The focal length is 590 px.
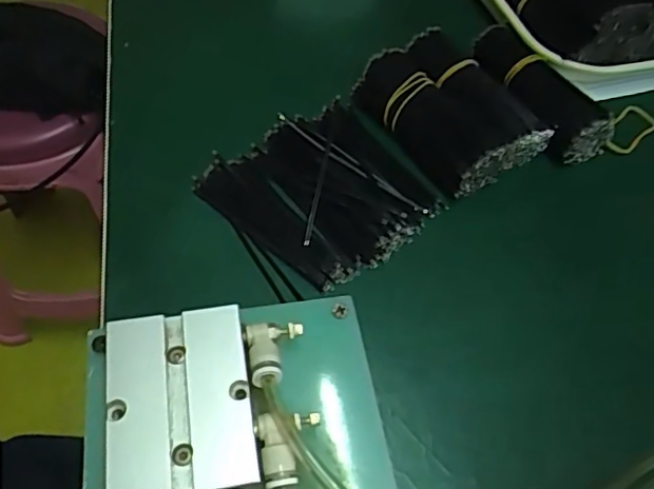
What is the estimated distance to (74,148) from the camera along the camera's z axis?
2.406 feet

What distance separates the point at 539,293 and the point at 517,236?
0.123ft

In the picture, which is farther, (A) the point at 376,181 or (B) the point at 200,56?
(B) the point at 200,56

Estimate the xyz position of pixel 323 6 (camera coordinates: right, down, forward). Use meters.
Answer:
(-0.003, -0.212, 0.530)

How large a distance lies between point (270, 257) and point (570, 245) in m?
0.175

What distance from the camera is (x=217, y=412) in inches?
8.96

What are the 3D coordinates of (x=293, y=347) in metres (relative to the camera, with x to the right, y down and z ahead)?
(-0.014, 0.044, 0.256)

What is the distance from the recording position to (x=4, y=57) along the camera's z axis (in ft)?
2.390

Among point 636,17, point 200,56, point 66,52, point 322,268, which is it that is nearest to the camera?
point 322,268

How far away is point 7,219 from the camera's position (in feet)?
3.784

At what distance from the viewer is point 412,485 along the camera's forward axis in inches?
9.96

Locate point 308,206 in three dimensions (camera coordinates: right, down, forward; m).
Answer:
(-0.010, -0.021, 0.324)

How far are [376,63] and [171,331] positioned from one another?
211 millimetres

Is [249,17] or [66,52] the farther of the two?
[66,52]

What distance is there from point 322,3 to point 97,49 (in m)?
0.341

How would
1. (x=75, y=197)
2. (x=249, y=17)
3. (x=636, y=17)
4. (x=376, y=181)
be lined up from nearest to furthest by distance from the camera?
1. (x=376, y=181)
2. (x=636, y=17)
3. (x=249, y=17)
4. (x=75, y=197)

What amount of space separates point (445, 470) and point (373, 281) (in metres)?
0.097

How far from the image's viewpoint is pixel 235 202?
0.328 meters

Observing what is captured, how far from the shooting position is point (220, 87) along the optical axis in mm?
679

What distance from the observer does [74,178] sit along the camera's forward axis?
0.755 meters

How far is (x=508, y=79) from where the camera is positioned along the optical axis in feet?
1.229

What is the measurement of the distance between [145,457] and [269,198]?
0.514ft

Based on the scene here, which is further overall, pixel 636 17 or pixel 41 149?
pixel 41 149
